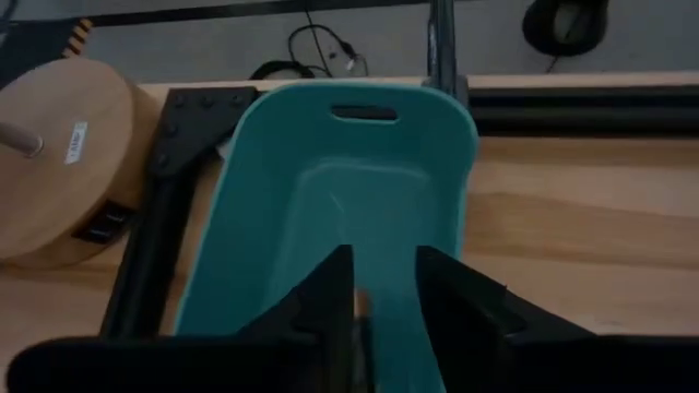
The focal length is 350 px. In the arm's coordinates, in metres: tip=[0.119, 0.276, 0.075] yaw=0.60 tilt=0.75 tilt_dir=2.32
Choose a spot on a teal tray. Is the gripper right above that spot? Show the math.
Teal tray: pixel (327, 197)
Where the gripper would land: (392, 293)
Error right in the image: about -0.034 m
Error up in the image: about 0.053 m
Image right, in the arm's axes = (cos(yaw), sin(yaw)) = (cos(0.60), sin(0.60)) = (0.825, 0.565)
Image up, in the arm's axes = (-sin(yaw), cos(yaw)) = (-0.565, 0.825)
Move = error right * image right + error up * image up = -0.034 * (0.825, 0.565) + 0.053 * (-0.565, 0.825) = (-0.058, 0.025) m
Target = tip + move = (0.119, 0.276) + (-0.058, 0.025) = (0.061, 0.301) m
Distance to move = sqrt((-0.058)^2 + 0.025^2) = 0.063 m
Lined up (within 0.02 m)? 0.063 >= 0.02, so no
